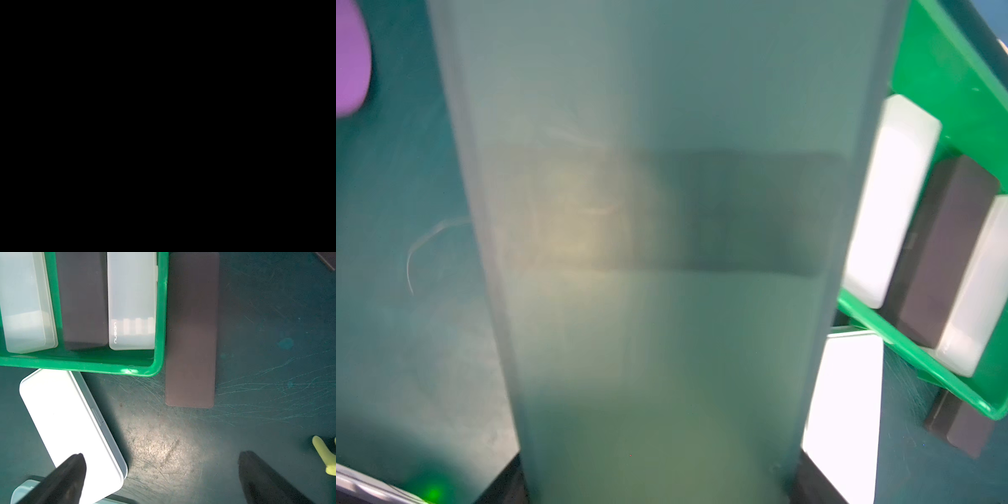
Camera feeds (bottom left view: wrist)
How far off is the black case located at x=191, y=331 from the hand's fingertips?
169 millimetres
